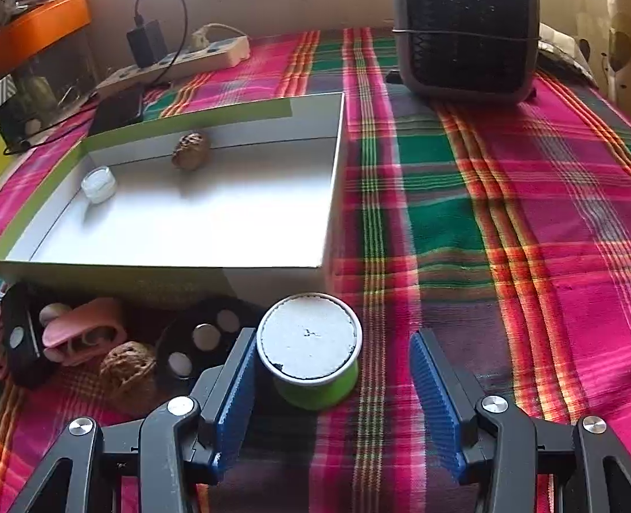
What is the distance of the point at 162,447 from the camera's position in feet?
0.21

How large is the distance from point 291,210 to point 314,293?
0.278 feet

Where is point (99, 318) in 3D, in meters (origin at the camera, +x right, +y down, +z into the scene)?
(-0.101, 0.029, 0.142)

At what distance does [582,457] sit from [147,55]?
59.0cm

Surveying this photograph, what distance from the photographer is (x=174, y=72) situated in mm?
414

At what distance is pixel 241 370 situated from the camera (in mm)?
96

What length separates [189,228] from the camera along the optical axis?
200 millimetres

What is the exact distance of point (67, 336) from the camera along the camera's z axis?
134mm

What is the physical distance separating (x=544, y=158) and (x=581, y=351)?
14.6 centimetres

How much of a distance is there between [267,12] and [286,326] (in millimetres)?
570

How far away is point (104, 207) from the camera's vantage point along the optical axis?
0.23 metres

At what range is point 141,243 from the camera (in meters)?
0.20

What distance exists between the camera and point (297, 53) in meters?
0.41

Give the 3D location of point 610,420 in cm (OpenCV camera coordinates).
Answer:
(11.5, 6.6, 9.1)

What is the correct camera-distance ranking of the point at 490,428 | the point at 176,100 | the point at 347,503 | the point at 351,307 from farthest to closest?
the point at 176,100
the point at 351,307
the point at 347,503
the point at 490,428

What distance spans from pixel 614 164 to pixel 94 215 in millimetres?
395

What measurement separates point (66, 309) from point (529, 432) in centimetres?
19.8

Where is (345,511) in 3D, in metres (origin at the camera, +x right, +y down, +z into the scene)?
(0.009, 0.086, 0.096)

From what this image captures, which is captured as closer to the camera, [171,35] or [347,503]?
[347,503]

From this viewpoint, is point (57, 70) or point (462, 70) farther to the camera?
point (57, 70)

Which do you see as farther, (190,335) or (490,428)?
(190,335)

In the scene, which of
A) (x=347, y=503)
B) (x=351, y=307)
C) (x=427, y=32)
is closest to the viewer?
(x=347, y=503)

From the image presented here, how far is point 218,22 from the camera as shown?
19.56 inches
